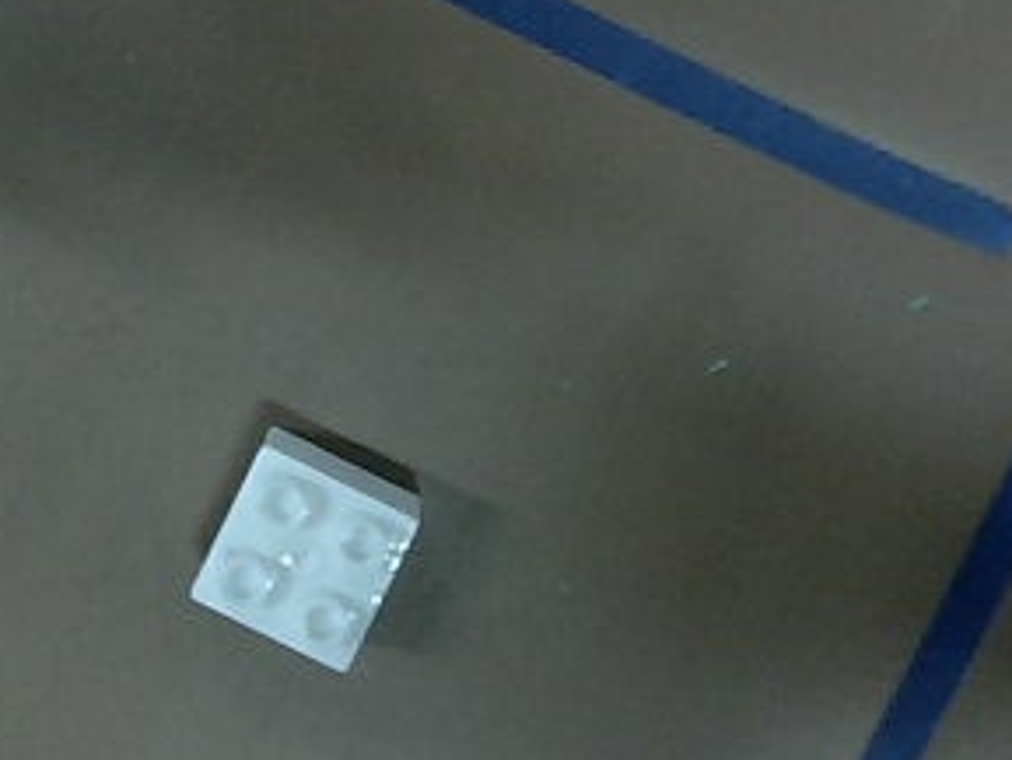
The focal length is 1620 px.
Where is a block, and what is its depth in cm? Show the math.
Pixel: (316, 534)
Edge pixels: (265, 636), (351, 464)
Span in the image = sqrt((351 - 265)^2 + (636 - 464)^2) = 192 px
Physical span: about 3.4 cm
Depth = focal length * physical span / span in the image = 1620 * 3.4 / 192 = 28.7 cm
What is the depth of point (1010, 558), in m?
0.306
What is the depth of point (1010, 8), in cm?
29.6
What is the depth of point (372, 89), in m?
0.302
